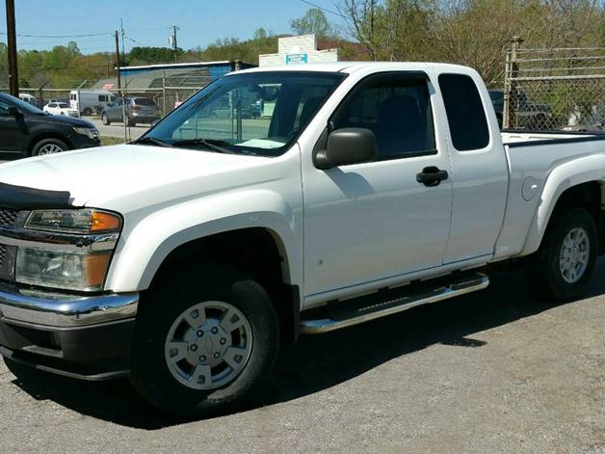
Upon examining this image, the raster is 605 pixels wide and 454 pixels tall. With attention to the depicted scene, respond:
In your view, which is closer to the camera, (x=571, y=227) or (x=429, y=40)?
(x=571, y=227)

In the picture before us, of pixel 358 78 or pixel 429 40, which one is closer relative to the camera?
pixel 358 78

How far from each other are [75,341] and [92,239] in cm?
50

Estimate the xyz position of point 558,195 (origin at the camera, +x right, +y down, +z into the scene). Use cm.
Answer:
(211, -26, 611)

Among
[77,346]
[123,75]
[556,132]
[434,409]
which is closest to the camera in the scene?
[77,346]

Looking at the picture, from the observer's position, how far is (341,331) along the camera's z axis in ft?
18.9

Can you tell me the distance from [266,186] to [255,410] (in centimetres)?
129

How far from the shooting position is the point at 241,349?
13.7 ft

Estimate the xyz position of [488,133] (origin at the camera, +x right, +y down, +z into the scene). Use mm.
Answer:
(1409, -707, 5597)

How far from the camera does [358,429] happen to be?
4.01 m

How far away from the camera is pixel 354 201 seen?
456 cm

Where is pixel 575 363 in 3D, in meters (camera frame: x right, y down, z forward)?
(1.89, 0.94, 5.12)

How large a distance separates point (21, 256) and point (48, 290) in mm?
230

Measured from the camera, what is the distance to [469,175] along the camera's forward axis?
209 inches

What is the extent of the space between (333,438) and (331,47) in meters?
31.2

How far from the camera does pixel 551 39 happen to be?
29587 mm

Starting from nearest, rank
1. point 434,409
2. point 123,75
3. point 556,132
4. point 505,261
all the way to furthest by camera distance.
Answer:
point 434,409 → point 505,261 → point 556,132 → point 123,75

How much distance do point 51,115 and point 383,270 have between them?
486 inches

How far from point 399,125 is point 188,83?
46.0m

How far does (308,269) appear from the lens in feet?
14.5

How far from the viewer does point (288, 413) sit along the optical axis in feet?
13.7

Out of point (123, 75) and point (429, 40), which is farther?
point (123, 75)

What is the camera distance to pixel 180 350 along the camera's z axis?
395 centimetres
